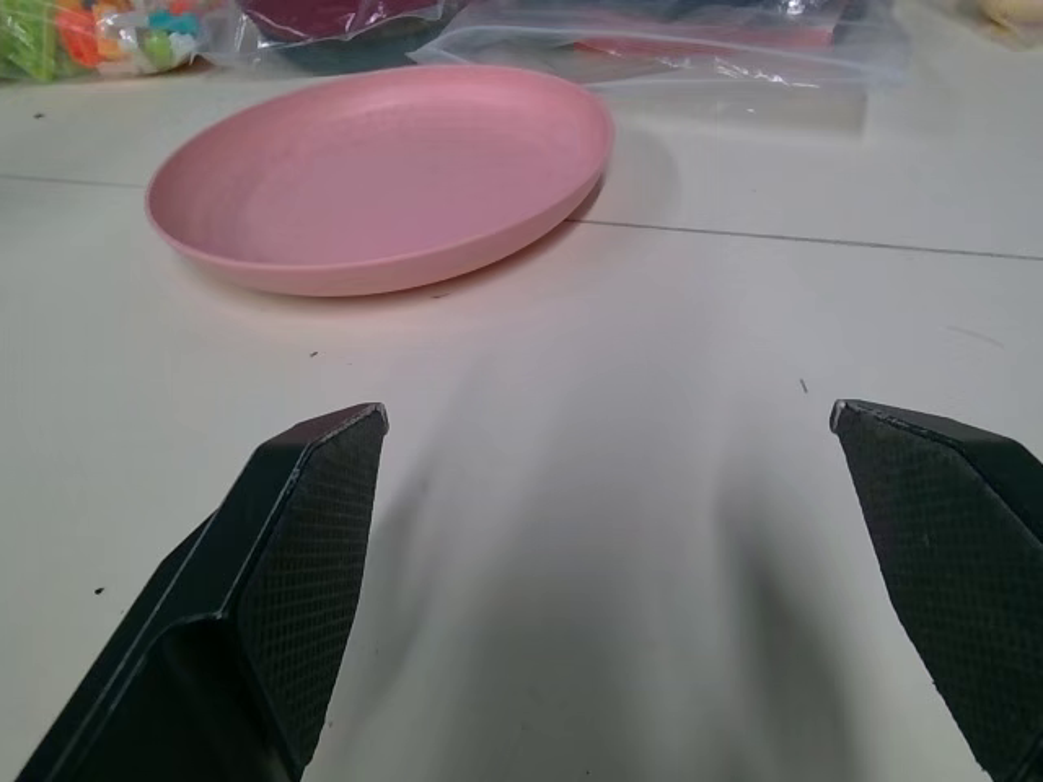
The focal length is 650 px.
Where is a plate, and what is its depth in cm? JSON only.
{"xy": [408, 178], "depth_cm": 30.0}
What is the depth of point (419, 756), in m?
0.123
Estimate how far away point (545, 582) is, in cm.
15.0
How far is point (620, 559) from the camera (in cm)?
15.3
